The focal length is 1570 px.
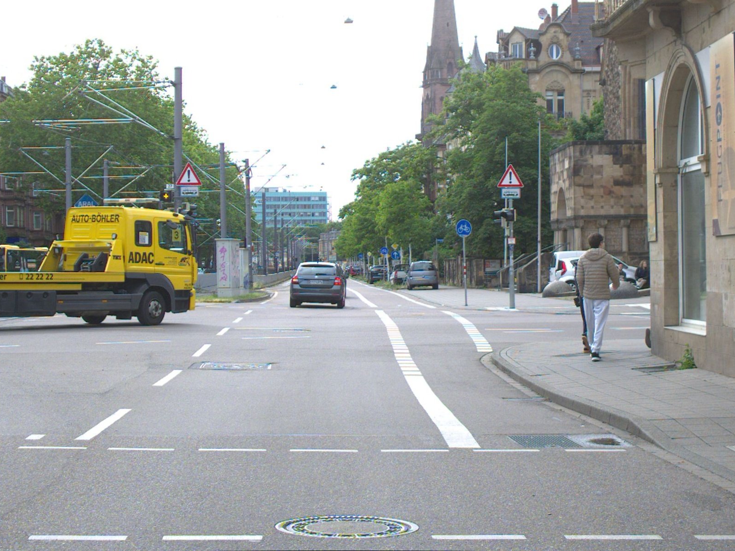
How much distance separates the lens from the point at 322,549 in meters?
8.00

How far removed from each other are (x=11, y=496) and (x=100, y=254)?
82.2 ft

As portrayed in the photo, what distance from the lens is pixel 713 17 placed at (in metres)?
19.0

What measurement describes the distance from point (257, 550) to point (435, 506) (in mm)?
1737

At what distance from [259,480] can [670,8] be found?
1125 centimetres

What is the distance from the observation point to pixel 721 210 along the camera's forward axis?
18595 millimetres

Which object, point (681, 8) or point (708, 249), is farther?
point (708, 249)

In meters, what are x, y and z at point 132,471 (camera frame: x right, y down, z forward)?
(-1.63, 1.35, 10.86)

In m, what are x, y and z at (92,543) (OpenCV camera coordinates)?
(-1.42, 1.37, 8.11)

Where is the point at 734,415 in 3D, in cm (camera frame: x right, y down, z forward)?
(329, 124, 1419)

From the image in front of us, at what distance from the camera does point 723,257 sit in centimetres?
1860

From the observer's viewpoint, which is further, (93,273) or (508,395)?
(93,273)

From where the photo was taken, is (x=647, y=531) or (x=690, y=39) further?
(x=690, y=39)

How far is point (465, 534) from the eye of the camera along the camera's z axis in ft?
27.8

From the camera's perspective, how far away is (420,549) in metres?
8.06

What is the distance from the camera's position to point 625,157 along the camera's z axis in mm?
72196

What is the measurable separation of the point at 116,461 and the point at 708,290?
1162 centimetres

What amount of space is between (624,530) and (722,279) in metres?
10.5

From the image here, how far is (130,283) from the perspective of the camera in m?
35.0

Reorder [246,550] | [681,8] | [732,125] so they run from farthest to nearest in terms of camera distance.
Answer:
[681,8] > [732,125] > [246,550]

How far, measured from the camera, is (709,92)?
67.9ft

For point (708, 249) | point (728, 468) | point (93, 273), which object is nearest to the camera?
point (728, 468)

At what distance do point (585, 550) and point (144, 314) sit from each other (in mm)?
26990
